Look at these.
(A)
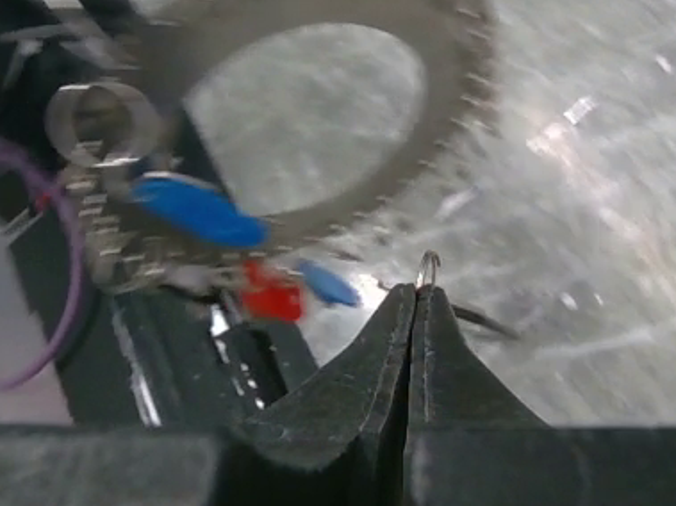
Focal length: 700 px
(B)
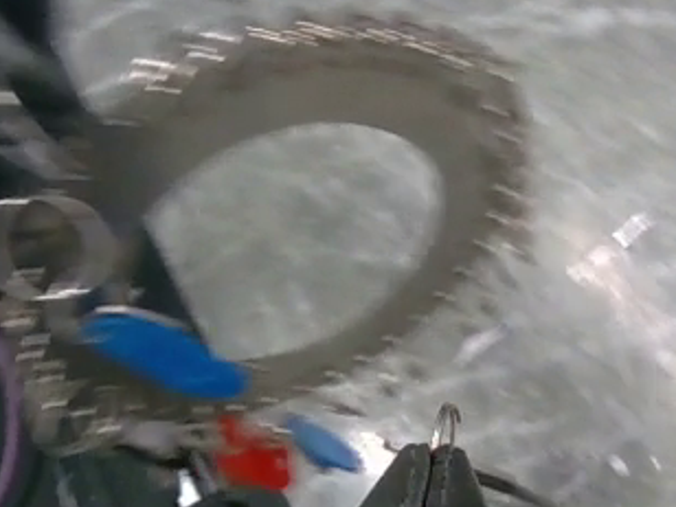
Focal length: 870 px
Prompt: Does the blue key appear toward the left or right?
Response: left

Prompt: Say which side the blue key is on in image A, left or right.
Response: left

